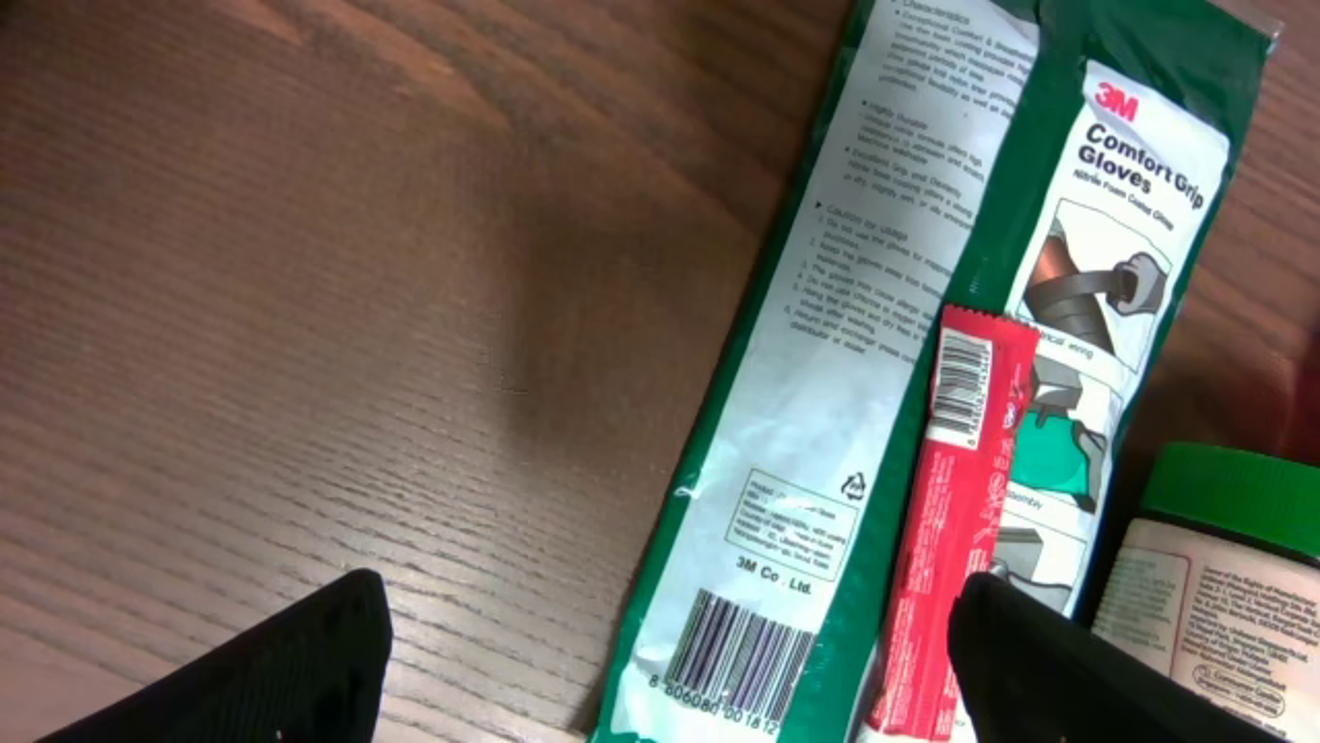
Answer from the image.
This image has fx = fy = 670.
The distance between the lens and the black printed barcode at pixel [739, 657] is 19 centimetres.
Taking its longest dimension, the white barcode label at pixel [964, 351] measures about 3 centimetres.
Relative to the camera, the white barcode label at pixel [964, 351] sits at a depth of 19 centimetres.
